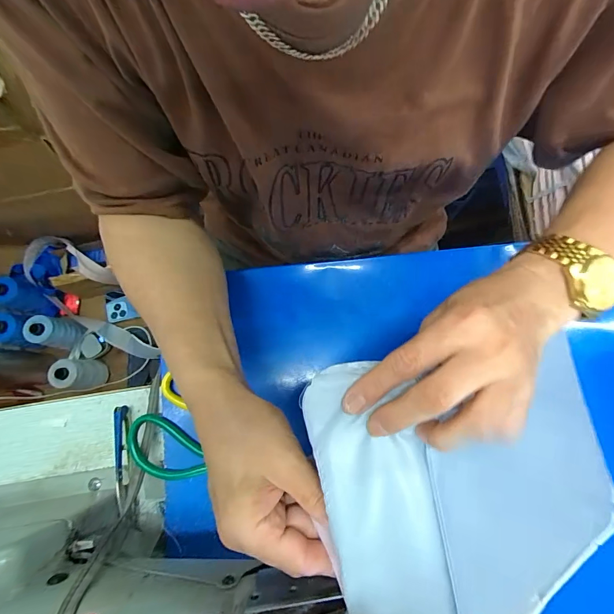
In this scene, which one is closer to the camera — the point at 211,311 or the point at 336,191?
the point at 211,311

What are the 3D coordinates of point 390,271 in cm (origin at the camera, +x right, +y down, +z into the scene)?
(10.7, -4.4, 43.6)

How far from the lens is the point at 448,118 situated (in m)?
0.24

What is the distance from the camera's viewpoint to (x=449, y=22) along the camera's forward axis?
18.7 centimetres

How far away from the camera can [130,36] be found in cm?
19.4

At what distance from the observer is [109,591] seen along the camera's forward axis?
0.763ft

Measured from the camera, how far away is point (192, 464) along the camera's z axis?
37.1 centimetres

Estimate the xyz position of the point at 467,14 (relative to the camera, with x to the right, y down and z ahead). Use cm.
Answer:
(8.5, -15.3, 18.4)

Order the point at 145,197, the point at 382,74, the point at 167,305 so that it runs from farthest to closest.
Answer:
the point at 145,197 → the point at 167,305 → the point at 382,74

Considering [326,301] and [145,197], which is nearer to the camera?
[145,197]

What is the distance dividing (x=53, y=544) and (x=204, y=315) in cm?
21.4

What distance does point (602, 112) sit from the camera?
0.821 ft

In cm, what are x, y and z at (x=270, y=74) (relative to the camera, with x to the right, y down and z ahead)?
(-2.1, -13.5, 20.6)

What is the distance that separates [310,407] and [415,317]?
0.819 feet

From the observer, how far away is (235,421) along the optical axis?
0.706 ft

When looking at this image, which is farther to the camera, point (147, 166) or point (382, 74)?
point (147, 166)

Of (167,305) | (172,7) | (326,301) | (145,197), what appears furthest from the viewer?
(326,301)

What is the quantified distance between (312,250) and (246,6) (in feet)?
0.86

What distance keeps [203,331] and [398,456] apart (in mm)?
166

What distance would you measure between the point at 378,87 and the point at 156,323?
0.23 meters

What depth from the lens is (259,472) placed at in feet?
0.66

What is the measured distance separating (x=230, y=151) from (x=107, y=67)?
0.09 meters

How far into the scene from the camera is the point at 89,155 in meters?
0.28
